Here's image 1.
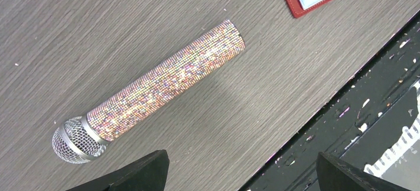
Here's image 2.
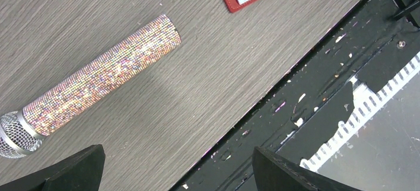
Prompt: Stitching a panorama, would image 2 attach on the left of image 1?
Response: no

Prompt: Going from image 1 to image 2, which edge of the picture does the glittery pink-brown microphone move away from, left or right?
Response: right

